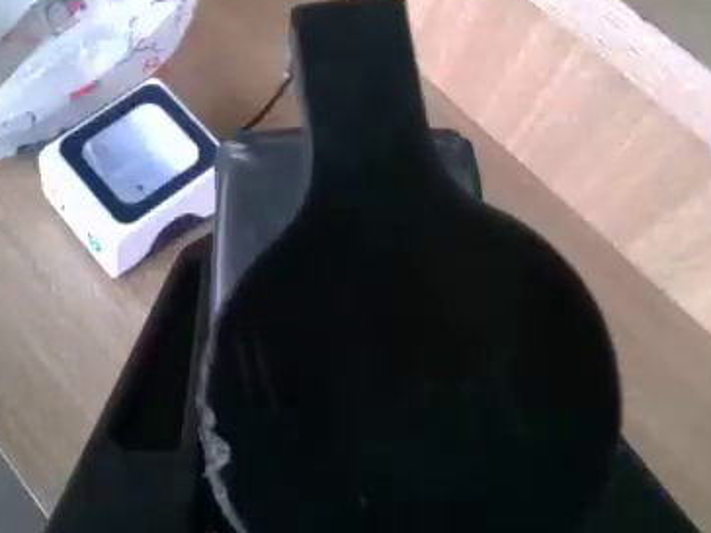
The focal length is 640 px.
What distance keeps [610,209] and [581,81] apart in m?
0.102

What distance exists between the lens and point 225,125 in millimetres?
538

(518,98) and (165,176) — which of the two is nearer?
(165,176)

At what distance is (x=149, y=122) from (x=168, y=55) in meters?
0.100

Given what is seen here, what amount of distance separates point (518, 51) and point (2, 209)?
410 mm

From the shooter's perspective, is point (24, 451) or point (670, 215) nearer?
point (24, 451)

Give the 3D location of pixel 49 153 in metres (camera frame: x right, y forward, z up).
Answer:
(-0.212, 0.415, 0.079)

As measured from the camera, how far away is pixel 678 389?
0.549 metres

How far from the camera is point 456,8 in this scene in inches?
20.79

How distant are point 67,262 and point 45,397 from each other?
101mm

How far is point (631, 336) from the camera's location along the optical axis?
561mm

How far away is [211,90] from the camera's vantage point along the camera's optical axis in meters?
0.551

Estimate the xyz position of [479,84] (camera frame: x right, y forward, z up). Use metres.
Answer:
(0.099, 0.548, 0.150)

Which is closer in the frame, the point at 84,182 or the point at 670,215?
the point at 84,182

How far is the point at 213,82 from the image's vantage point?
555 mm

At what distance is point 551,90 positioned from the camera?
20.08 inches

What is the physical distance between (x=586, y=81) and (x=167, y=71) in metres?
0.339

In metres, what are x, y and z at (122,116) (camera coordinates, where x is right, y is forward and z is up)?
(-0.168, 0.440, 0.109)

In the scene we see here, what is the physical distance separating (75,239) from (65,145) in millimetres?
71

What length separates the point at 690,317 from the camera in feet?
1.775

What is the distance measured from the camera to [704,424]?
0.540m
